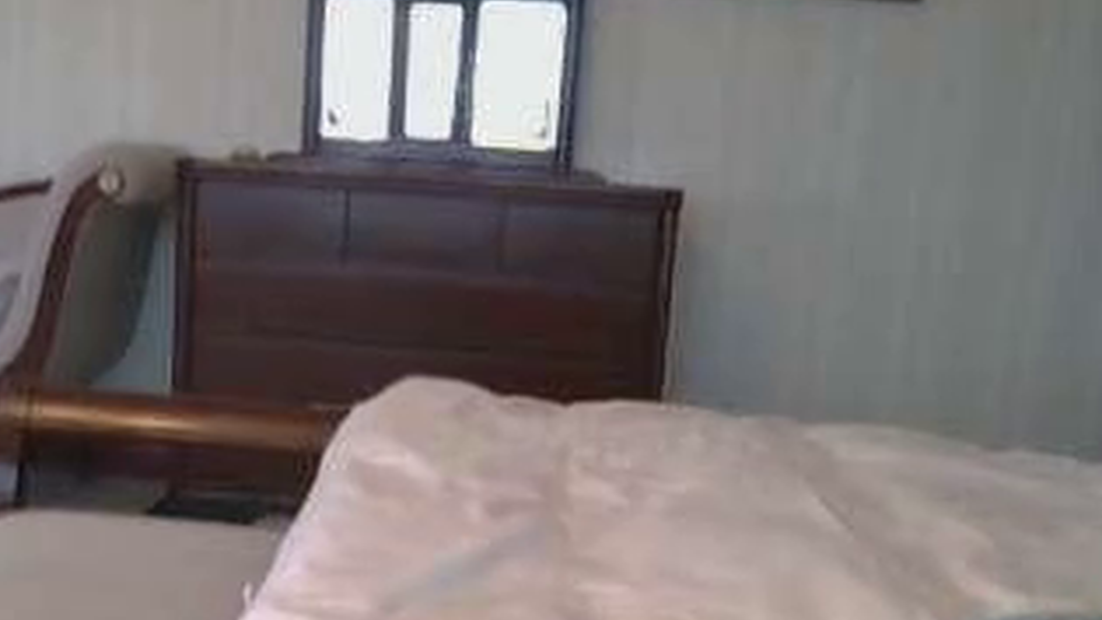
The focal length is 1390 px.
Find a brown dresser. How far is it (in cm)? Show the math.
Position in the image: (334, 281)
Edge pixels: (180, 272), (665, 305)
Size in pixels = sqrt((665 - 180)^2 + (305 - 272)^2) = 486 px
Physical size: about 113.8 cm
Depth = focal length * physical size / size in pixels = 1390 * 113.8 / 486 = 325.5 cm
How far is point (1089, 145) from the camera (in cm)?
356.9
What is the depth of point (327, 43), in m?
3.60
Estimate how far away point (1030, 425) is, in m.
3.71
